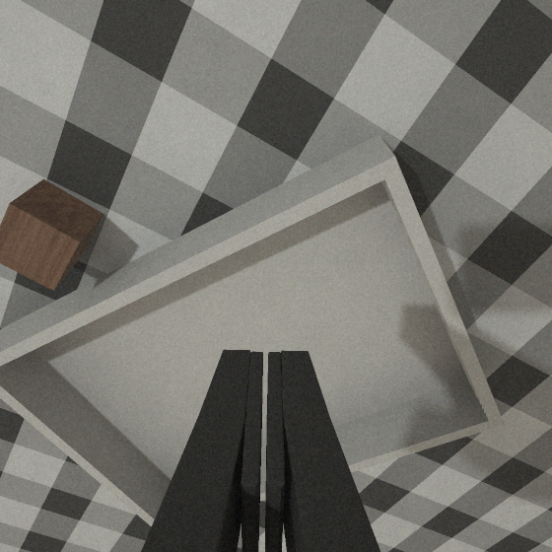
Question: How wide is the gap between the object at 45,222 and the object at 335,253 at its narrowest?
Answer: about 1.2 centimeters

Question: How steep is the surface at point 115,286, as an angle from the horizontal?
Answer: about 90 deg

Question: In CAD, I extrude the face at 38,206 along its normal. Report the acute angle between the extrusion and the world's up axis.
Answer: about 90 deg

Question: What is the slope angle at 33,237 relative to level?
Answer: about 0 deg

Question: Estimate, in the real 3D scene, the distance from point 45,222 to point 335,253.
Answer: about 11.8 centimeters

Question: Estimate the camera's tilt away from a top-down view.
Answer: about 31 deg

